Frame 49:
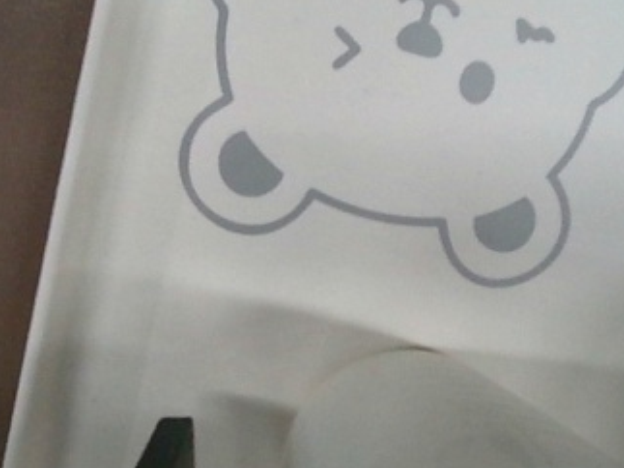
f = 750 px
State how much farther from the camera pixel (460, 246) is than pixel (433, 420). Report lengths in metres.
0.037 meters.

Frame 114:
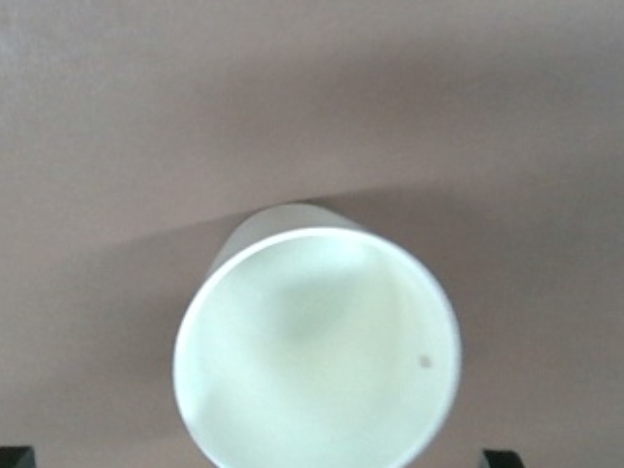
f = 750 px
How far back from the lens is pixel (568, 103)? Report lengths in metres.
0.274 meters.

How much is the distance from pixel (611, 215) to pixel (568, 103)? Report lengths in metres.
0.047 meters.

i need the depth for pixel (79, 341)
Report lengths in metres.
0.276 meters.

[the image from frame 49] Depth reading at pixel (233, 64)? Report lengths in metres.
0.165 meters.

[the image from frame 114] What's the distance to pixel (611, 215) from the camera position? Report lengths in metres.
0.287 meters.

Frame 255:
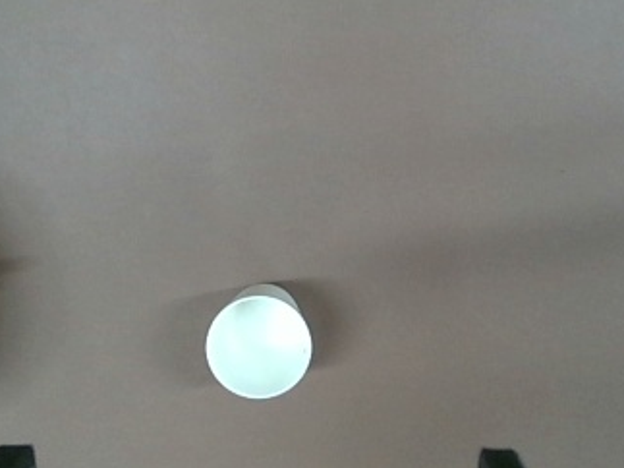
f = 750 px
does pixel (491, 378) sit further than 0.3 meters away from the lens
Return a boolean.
True

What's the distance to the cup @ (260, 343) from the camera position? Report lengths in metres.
0.546 meters.

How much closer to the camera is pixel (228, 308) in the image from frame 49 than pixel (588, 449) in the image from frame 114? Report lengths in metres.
0.135 meters.

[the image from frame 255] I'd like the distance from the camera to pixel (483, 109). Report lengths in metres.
0.605 meters.

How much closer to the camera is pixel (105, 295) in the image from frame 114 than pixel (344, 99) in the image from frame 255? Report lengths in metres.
0.328 meters.

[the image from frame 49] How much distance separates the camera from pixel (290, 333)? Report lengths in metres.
0.178 meters.

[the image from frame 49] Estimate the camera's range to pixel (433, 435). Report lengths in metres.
0.135 meters.

